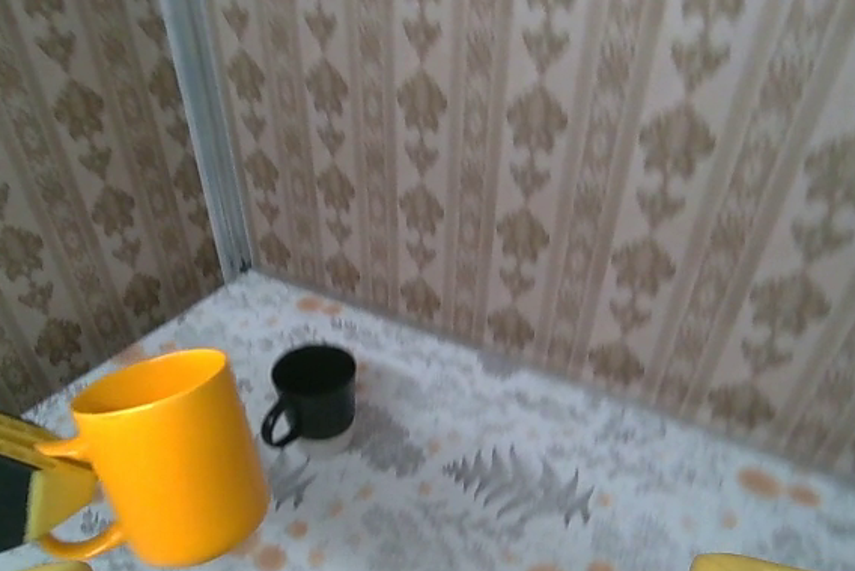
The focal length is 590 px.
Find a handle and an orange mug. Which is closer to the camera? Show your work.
Handle: at (112, 538), depth ≈ 30.3 cm
Orange mug: at (164, 437), depth ≈ 27.3 cm
Comparison: 27.3 < 30.3
Closer: orange mug
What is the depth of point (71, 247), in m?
0.779
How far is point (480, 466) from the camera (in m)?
0.633
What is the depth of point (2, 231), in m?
0.700
